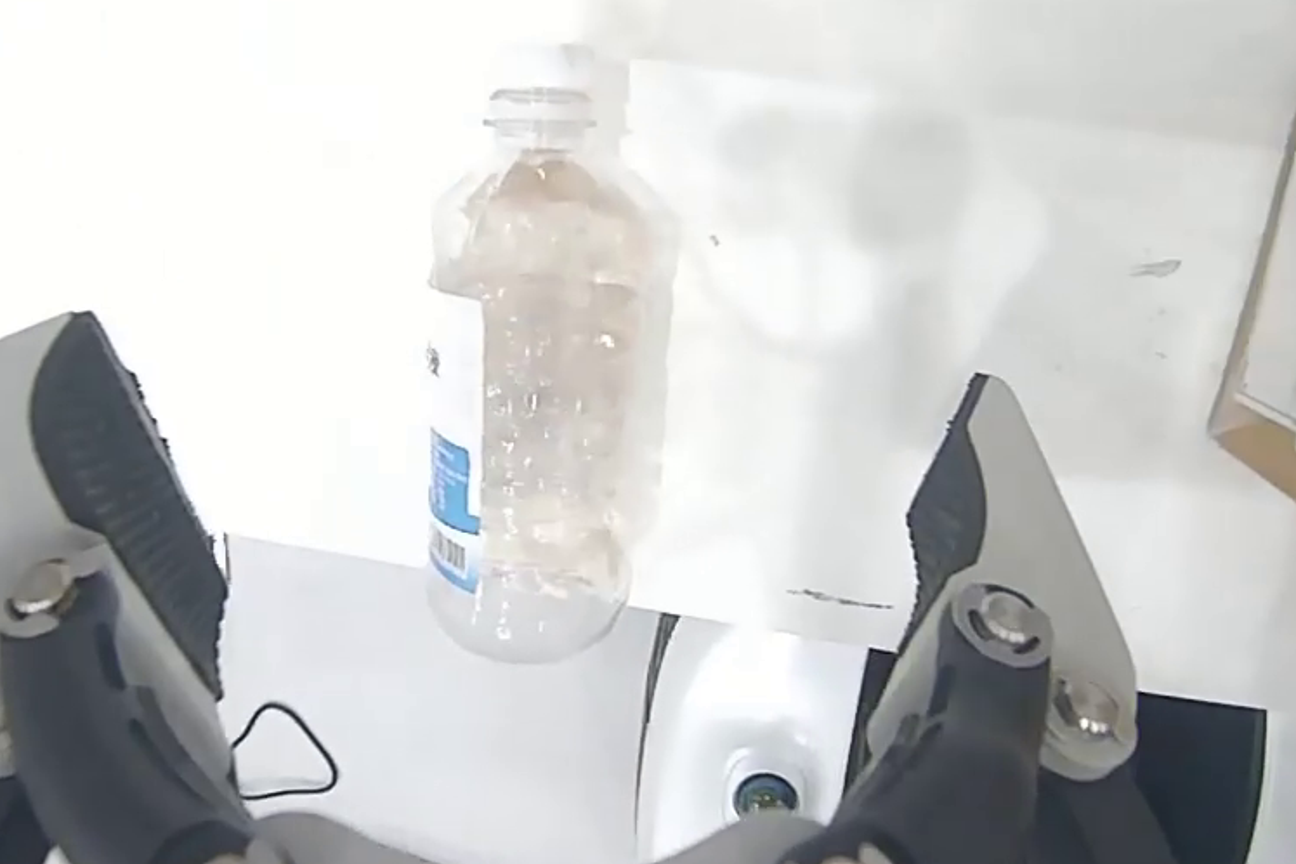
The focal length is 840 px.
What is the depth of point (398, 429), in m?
0.302
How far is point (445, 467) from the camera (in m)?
0.217
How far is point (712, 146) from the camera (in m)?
0.256
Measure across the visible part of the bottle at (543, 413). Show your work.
True span: about 18.3 cm
Edge pixels: (532, 660), (561, 45)
Span in pixels = sqrt((561 - 532)^2 + (660 - 45)^2) = 616 px
